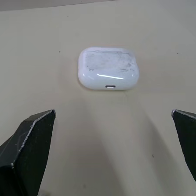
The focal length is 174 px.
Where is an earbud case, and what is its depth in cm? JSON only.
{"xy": [108, 68], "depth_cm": 14.1}
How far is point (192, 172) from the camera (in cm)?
8.0
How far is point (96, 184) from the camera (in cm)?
9.9
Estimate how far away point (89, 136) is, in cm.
11.7
